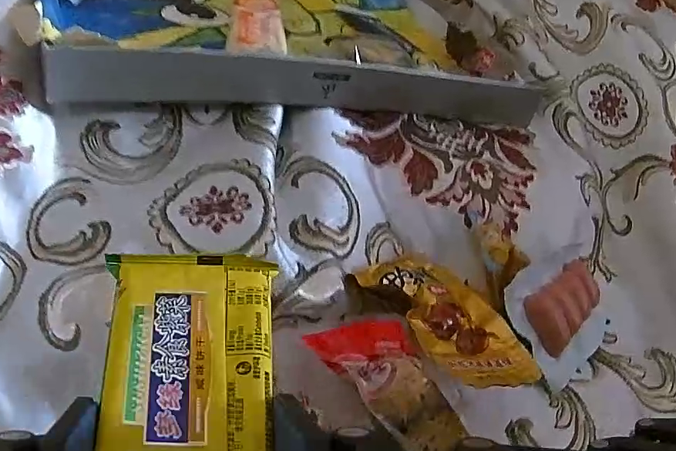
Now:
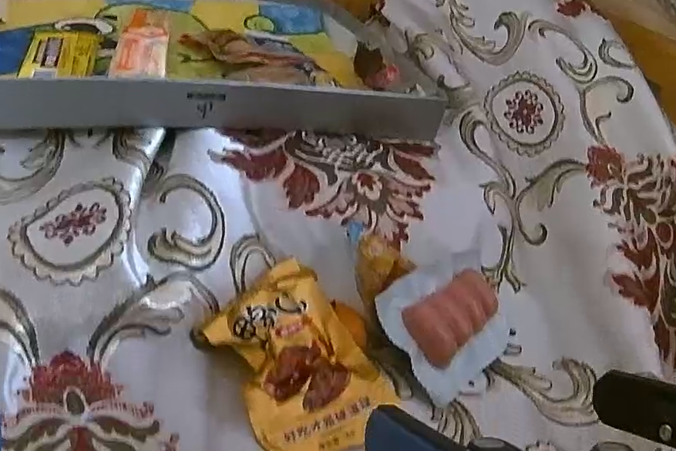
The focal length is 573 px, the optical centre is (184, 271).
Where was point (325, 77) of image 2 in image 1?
[426, 59]
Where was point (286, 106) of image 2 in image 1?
[402, 90]
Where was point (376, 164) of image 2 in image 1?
[485, 153]
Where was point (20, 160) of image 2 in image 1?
[137, 137]
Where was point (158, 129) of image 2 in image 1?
[277, 108]
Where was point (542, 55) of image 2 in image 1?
[625, 50]
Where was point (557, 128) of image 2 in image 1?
[641, 123]
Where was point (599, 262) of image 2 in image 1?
out of view
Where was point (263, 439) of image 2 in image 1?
hidden
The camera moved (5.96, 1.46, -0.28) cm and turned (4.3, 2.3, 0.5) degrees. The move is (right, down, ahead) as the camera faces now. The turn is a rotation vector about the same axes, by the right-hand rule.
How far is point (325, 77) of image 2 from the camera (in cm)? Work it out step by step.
Same point in image 1: (426, 59)
Lens distortion: too large to triangulate
Estimated depth ≈ 40.2 cm
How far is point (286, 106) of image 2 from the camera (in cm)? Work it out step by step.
Same point in image 1: (402, 90)
Lens distortion: too large to triangulate
Estimated depth ≈ 34.9 cm
